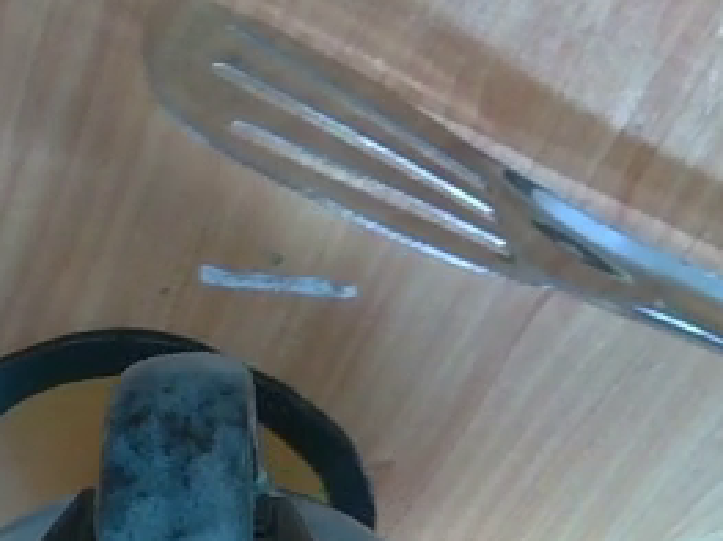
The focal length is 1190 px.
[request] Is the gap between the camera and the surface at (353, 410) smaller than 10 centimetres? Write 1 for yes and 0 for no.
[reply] 0
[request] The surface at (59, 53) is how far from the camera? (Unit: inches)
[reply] 6.7 inches or so.
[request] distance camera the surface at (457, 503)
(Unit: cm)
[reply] About 22.6 centimetres.
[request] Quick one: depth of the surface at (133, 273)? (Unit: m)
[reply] Looks like 0.192 metres.
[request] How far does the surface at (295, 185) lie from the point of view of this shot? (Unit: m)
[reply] Estimated at 0.185 metres.
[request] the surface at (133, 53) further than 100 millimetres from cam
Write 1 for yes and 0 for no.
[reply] 1
